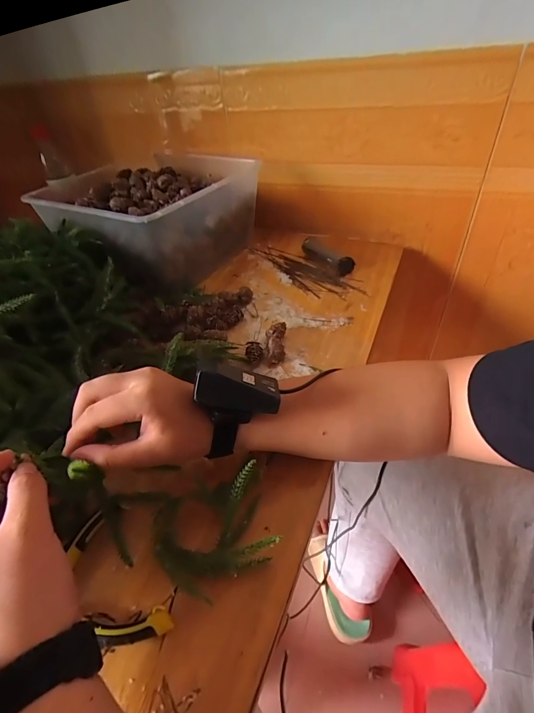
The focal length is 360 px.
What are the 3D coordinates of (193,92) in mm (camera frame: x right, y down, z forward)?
(-140, -503, 680)

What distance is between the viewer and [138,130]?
2.555ft

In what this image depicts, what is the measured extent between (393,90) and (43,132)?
2.349ft

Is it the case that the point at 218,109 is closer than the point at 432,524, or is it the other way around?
the point at 432,524

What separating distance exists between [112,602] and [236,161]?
702 millimetres

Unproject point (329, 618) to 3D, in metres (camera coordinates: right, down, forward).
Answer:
(0.140, 0.585, 0.798)

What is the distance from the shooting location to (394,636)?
80.7cm

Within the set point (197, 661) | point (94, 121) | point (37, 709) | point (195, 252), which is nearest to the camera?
point (37, 709)

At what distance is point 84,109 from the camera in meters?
0.760

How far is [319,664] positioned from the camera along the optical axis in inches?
29.88

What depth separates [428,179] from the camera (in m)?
0.605

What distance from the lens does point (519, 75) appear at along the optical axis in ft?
1.528

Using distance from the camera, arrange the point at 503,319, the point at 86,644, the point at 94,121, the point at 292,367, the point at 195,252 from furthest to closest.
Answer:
the point at 94,121 → the point at 503,319 → the point at 195,252 → the point at 292,367 → the point at 86,644

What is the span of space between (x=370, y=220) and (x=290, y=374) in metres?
0.403

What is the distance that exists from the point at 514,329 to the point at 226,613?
69.5cm

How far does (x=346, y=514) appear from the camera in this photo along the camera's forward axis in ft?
2.094

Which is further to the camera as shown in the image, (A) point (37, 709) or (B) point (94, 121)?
(B) point (94, 121)

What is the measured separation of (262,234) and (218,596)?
0.668 m

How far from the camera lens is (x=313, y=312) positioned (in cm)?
53.0

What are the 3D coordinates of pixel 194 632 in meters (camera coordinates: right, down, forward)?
(-0.052, 0.197, 0.255)

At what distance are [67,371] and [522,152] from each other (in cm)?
70.0

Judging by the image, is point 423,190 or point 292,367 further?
point 423,190

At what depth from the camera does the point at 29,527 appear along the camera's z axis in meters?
0.212
